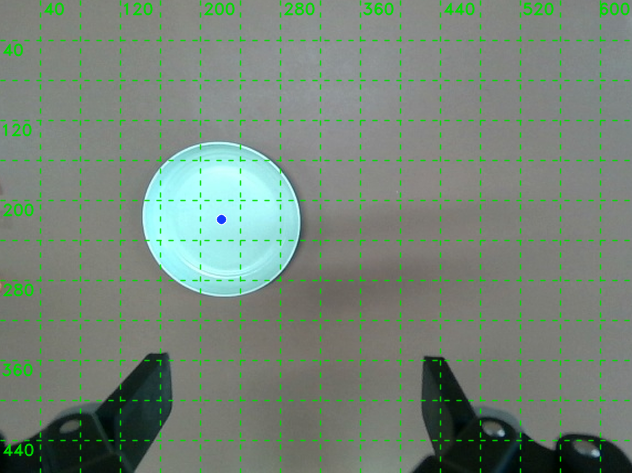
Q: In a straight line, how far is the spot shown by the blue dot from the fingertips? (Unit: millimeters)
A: around 416mm
